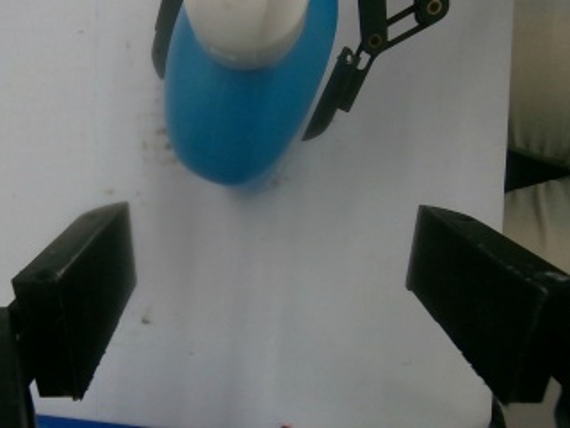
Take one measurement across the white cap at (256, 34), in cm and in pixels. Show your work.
True size ≈ 2.7 cm
Endpoints: (195, 34), (298, 34)
Apparent size = 298 - 195 = 103 px
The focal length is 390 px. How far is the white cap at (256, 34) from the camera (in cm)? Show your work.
Distance from the camera = focal length * true size / apparent size = 390 * 2.7 / 103 = 10.2 cm
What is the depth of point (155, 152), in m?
0.292
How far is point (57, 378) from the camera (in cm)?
7.3
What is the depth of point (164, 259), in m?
0.294
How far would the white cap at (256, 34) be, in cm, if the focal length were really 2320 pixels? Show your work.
Distance from the camera = focal length * true size / apparent size = 2320 * 2.7 / 103 = 60.8 cm
